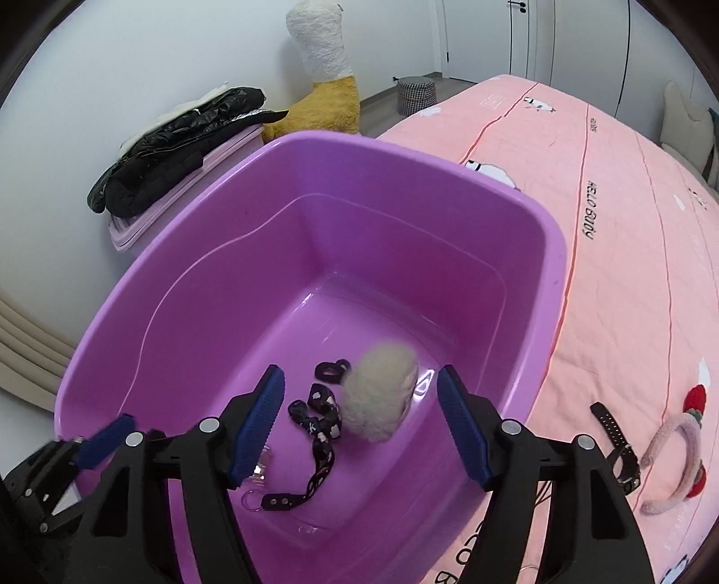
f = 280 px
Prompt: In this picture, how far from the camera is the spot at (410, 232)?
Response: 23.2 cm

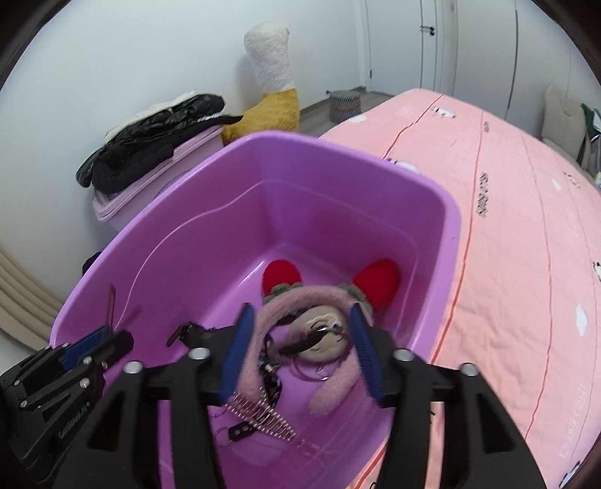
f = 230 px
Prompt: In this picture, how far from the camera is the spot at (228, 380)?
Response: 7.3 cm

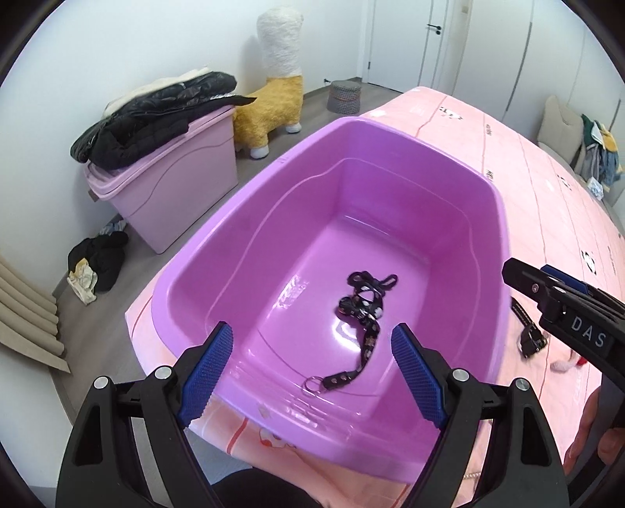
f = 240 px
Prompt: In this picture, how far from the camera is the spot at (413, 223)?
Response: 37.1 cm

